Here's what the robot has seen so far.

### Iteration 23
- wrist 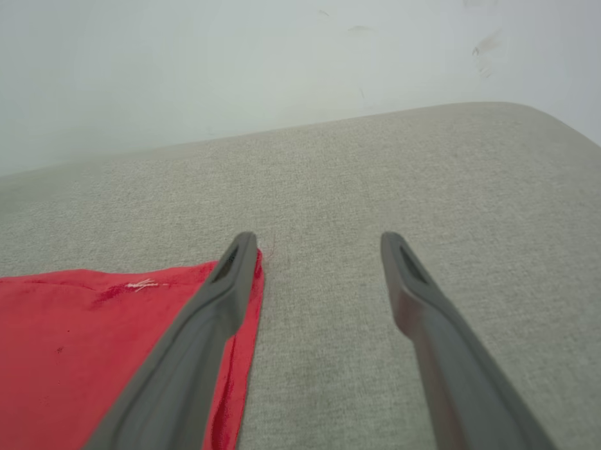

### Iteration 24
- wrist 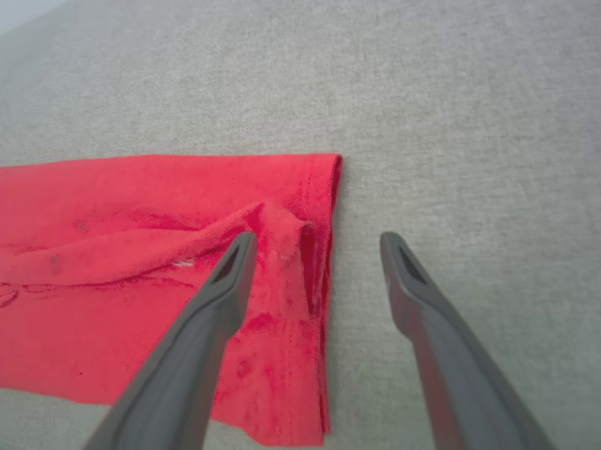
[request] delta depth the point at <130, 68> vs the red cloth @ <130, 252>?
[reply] roughly 3.2 inches
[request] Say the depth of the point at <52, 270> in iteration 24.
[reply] roughly 7.2 inches
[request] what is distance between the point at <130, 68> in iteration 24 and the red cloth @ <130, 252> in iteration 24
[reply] roughly 6.6 inches
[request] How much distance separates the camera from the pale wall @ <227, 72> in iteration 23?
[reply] roughly 19.3 inches
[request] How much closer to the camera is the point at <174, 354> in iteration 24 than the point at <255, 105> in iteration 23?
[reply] 17.9 inches
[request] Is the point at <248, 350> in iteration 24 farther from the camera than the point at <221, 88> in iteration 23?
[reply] no
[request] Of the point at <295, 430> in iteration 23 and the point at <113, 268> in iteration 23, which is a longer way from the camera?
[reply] the point at <113, 268> in iteration 23
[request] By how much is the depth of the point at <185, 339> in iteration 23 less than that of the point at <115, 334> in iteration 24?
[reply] 4.2 inches
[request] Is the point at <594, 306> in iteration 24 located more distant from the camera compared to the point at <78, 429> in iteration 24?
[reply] no
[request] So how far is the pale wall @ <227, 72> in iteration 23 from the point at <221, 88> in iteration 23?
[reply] roughly 1.0 inches
